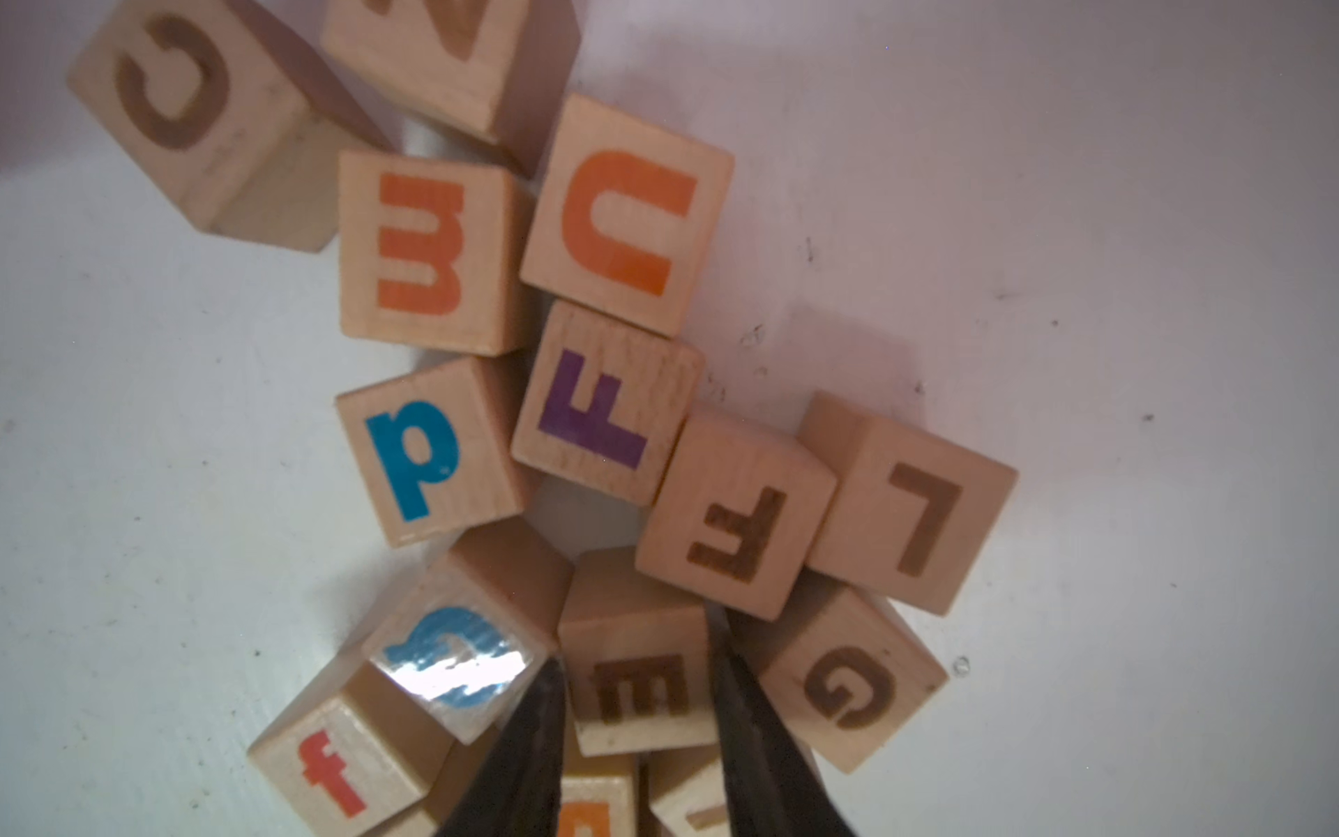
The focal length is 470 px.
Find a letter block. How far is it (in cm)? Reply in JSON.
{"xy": [639, 184], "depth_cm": 8.0}
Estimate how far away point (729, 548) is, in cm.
9.0
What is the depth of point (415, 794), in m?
0.104
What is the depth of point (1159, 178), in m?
0.105
